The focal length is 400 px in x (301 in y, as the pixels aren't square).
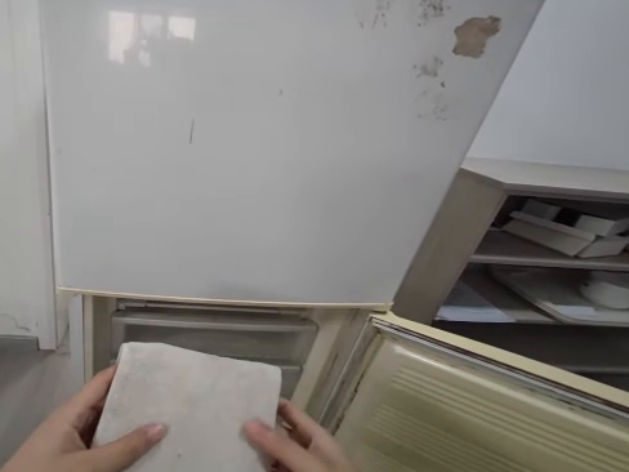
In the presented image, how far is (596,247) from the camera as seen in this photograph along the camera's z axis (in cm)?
119.7

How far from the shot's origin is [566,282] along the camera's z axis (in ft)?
4.686

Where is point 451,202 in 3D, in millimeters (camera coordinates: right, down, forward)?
(291, -106, 1021)

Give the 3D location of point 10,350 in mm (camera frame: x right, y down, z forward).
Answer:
(-1018, 524, 1184)

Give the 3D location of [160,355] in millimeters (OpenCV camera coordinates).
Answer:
(-118, 122, 297)

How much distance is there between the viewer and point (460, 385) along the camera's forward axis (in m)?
0.674

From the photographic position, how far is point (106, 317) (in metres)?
0.684

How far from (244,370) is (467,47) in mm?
478

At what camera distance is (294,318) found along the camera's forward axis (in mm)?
837

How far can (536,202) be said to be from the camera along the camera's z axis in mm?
1237

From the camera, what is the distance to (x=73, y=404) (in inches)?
10.17

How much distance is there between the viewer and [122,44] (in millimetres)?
1022

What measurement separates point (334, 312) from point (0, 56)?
1.035m

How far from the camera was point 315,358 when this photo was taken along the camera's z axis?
86.3 centimetres

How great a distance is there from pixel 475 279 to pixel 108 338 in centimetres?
113.5
